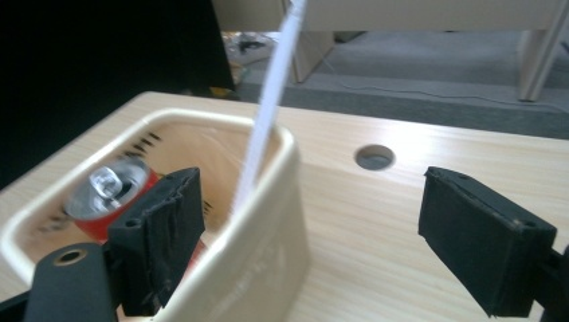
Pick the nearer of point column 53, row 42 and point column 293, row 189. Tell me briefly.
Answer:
Looks like point column 293, row 189.
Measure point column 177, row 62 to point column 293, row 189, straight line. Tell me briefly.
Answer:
Around 1465mm, point to point.
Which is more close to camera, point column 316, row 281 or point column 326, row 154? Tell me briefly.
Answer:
The nearer one is point column 316, row 281.
